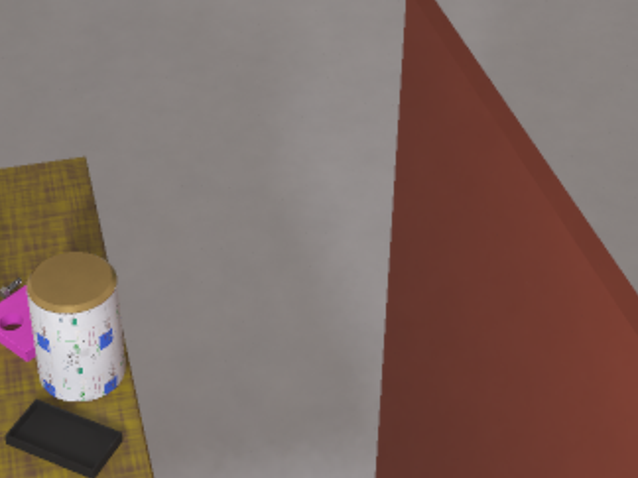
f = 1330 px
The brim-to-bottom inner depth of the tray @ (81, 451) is 0.8 centimeters.
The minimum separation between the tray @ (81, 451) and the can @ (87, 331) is 1.2 centimeters.
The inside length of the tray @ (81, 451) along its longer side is 8.0 centimeters.
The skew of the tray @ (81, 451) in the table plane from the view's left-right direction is 24 degrees.
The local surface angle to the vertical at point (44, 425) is 90 degrees.
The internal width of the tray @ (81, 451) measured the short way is 4.2 centimeters.
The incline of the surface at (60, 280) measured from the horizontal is 0 degrees.
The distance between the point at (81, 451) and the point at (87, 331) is 9.8 centimeters.
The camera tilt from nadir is 50 degrees.
